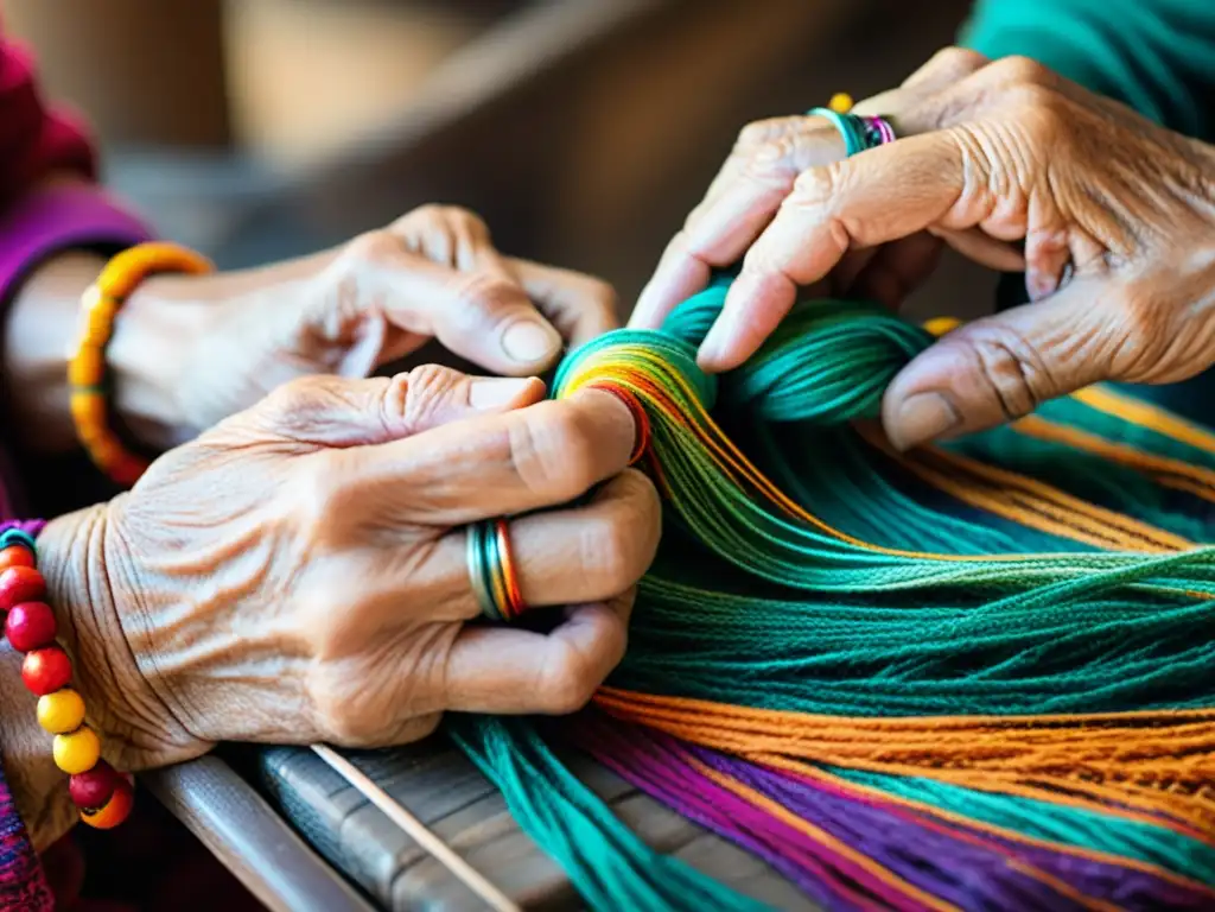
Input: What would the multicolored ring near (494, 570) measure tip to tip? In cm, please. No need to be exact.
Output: Approximately 2 centimetres.
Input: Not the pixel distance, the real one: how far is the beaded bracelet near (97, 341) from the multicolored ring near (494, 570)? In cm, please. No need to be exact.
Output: Looks like 20 centimetres.
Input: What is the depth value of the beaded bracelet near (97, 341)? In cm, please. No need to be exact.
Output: Somewhere near 51 centimetres.
